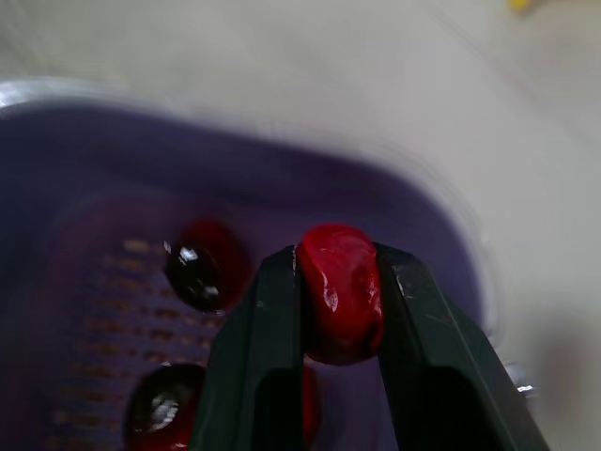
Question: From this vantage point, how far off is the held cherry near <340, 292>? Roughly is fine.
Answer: 7 centimetres.

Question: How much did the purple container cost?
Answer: I can't tell its price from a photo.

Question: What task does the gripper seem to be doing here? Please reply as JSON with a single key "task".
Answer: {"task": "picking up or placing a small red fruit-like item at a purple container"}

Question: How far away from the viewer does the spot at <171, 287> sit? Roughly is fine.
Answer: 14 centimetres.

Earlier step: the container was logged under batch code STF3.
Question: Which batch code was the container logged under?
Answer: Batch code STF3

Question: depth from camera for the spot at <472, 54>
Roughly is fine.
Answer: 20 centimetres.

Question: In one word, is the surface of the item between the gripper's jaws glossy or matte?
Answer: Glossy

